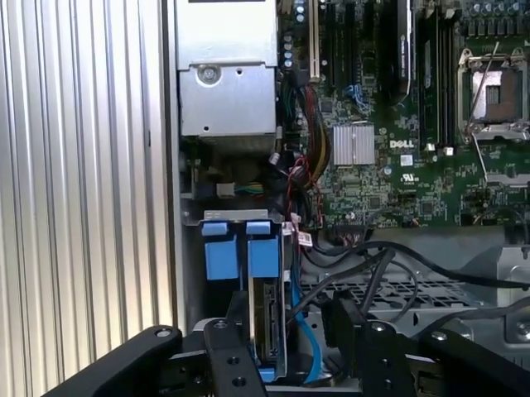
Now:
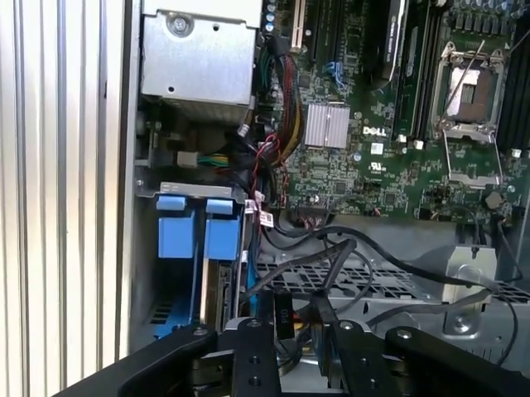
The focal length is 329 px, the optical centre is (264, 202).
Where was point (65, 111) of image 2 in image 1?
[117, 161]
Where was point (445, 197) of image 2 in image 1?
[485, 200]
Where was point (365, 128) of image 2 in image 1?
[392, 142]
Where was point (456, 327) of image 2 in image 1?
[520, 335]
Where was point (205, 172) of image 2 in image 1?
[243, 200]
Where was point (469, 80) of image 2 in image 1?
[492, 82]
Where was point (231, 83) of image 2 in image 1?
[257, 117]
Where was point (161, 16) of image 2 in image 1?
[193, 69]
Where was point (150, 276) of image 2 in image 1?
[201, 301]
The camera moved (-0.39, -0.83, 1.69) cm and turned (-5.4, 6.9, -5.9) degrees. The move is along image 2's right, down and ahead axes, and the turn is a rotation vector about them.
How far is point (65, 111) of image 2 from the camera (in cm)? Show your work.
In image 1: (117, 161)
Lens distortion: small
Without the rotation = (117, 161) rotated by (5.4, -6.9, 5.9) degrees = (70, 107)
Parallax in x = 70 - 65 = 5 px, too small to triangulate
Estimated depth ≈ 32.9 cm
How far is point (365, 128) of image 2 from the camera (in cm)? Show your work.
In image 1: (392, 142)
Lens distortion: small
Without the rotation = (392, 142) rotated by (5.4, -6.9, 5.9) degrees = (357, 124)
Parallax in x = 357 - 365 = -8 px, too small to triangulate
Estimated depth ≈ 34.8 cm
